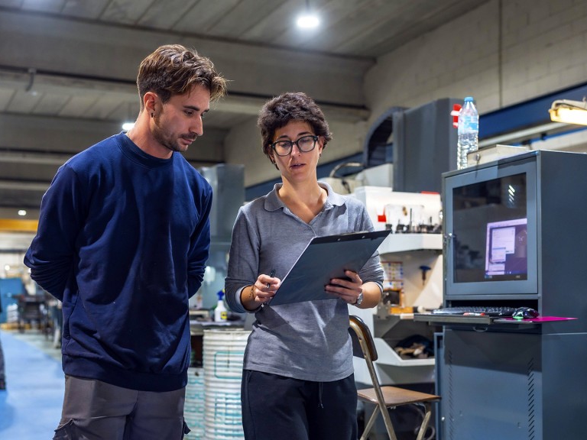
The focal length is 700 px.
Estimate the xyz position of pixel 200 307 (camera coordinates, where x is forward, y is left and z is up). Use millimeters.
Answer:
(6583, 881, -830)

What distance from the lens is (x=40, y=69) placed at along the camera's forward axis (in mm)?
8439

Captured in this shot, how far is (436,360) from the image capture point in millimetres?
3708

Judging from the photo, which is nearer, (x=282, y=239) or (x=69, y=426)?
(x=69, y=426)

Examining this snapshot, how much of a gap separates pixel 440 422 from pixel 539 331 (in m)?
1.11

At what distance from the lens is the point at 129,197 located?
5.01 ft

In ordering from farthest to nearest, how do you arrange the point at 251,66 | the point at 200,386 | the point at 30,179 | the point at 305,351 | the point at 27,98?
the point at 30,179
the point at 27,98
the point at 251,66
the point at 200,386
the point at 305,351

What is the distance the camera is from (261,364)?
1.72 meters

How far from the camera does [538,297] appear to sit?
2.80m

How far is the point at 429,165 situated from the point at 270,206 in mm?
3741

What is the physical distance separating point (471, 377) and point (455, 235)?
68 cm

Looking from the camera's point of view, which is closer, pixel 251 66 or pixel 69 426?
pixel 69 426

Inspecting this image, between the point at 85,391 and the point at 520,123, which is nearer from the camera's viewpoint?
the point at 85,391

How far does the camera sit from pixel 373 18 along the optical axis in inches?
351

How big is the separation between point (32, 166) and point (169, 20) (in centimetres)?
841

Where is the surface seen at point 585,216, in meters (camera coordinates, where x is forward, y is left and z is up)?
(2.92, -1.19, 0.01)

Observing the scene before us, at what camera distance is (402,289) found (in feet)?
15.3

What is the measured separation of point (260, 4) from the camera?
27.1ft

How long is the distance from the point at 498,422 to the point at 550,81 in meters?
5.43

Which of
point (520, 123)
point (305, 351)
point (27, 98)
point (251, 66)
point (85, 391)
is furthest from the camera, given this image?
point (27, 98)

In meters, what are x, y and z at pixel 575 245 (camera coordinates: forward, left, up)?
(2.88, -1.13, -0.10)

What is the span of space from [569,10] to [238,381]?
5.64 metres

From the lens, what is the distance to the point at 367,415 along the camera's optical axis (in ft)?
14.6
